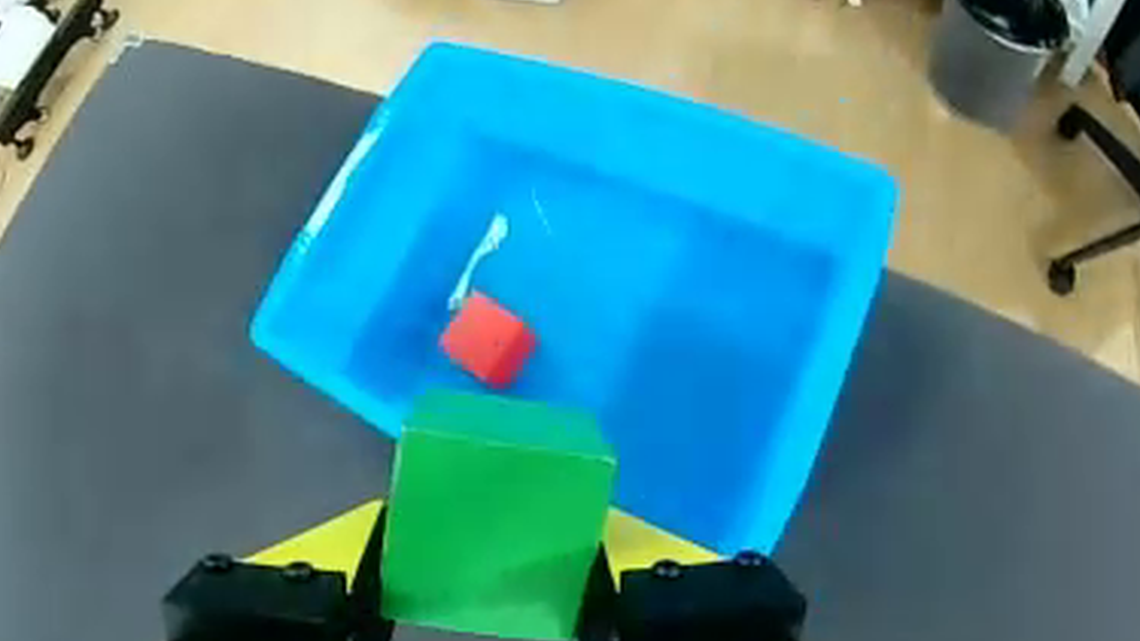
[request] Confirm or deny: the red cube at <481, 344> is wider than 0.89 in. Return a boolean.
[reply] True
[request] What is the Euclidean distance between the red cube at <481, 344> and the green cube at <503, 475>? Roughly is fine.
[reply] 7 in
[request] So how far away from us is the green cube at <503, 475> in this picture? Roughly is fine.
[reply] 4 in
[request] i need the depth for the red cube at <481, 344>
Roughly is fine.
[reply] 11 in
